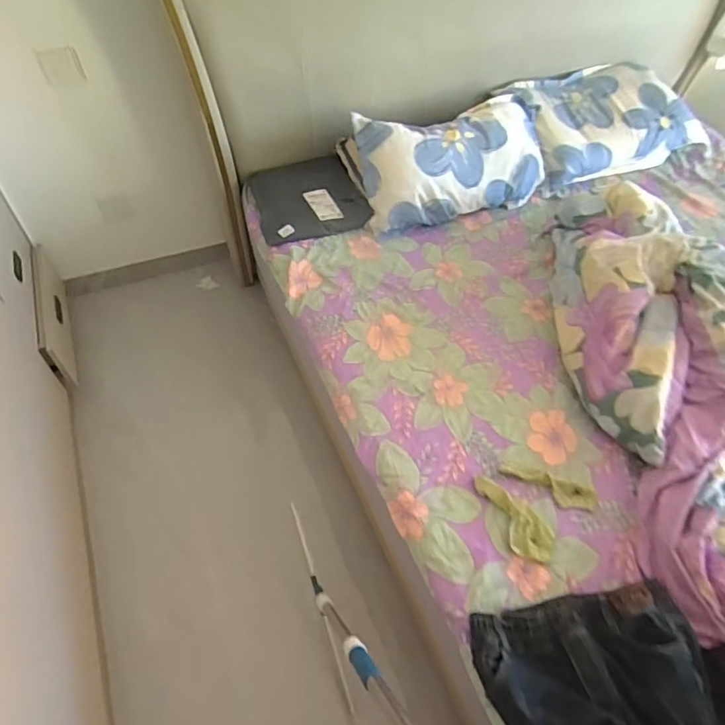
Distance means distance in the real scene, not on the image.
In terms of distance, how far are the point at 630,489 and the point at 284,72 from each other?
1.325 meters

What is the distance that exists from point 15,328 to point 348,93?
1.094 m

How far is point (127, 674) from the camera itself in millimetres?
1225

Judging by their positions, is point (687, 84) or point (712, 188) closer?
point (712, 188)

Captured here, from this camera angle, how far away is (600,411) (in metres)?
1.102

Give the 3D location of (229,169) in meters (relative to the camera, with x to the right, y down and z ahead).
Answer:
(-0.394, -0.575, 1.553)

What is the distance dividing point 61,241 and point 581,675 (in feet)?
6.137

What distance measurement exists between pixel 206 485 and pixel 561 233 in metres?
1.291

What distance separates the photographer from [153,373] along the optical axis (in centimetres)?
200.7

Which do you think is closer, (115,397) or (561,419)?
(561,419)

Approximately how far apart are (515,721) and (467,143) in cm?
139.0

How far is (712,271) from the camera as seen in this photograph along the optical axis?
112.4 cm

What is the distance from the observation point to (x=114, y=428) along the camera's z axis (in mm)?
1736

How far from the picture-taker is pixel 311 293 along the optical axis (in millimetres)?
1347

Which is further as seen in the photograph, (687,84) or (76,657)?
(687,84)

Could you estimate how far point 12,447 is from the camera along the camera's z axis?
47.05 inches

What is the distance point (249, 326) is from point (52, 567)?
1.093 metres

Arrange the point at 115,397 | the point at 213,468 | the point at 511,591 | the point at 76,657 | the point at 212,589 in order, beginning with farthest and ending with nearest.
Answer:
the point at 115,397
the point at 213,468
the point at 212,589
the point at 76,657
the point at 511,591

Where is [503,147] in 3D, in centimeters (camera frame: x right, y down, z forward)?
(41.9, -64.2, 155.9)

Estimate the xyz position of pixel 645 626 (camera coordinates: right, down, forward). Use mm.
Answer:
(443, 413, 819)

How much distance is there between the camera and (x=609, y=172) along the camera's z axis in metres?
1.677

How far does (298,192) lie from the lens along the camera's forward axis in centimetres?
152.6

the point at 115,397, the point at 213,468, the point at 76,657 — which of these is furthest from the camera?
the point at 115,397
